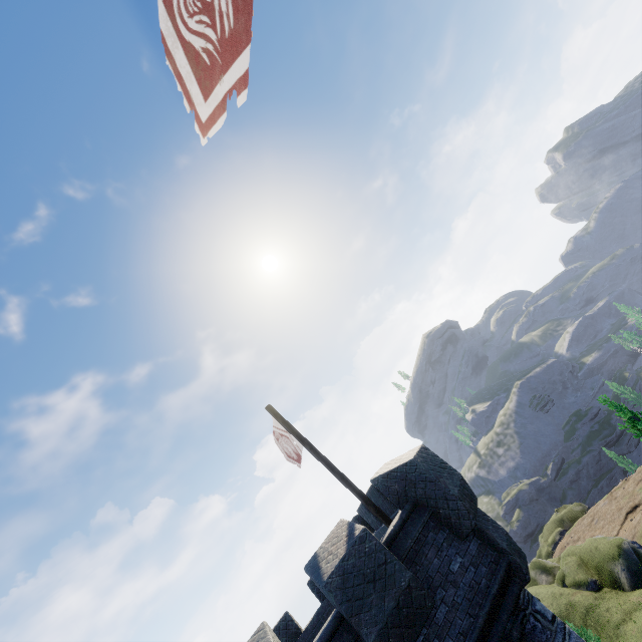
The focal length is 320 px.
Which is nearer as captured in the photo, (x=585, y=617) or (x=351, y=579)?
(x=351, y=579)

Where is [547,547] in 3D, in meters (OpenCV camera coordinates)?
(41.86, 41.86, 59.41)

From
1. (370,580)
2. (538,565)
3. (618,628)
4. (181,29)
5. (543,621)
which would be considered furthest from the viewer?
(538,565)

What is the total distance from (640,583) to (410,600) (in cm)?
4053

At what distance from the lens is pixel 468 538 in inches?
282

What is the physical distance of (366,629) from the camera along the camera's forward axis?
5.75 m

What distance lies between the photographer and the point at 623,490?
51.5 meters

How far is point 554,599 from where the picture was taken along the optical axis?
3550 centimetres

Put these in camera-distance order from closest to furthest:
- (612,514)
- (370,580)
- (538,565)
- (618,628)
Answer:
(370,580)
(618,628)
(538,565)
(612,514)

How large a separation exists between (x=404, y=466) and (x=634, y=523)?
5722cm

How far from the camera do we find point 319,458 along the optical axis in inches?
364

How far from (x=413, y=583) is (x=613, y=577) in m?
41.8

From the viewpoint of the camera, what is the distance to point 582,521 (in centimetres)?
5500

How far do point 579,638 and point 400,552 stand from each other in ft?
12.8

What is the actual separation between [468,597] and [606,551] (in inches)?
1616

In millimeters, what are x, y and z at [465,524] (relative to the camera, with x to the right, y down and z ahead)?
(3205, 4491, 7098)

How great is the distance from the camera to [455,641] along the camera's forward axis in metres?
6.07

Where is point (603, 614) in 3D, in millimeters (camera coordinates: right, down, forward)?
(26239, 27265, 29828)

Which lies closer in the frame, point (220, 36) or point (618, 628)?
point (220, 36)

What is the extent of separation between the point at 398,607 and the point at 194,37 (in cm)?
890

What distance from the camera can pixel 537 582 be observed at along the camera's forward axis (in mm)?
41812

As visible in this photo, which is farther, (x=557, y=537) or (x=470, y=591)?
(x=557, y=537)
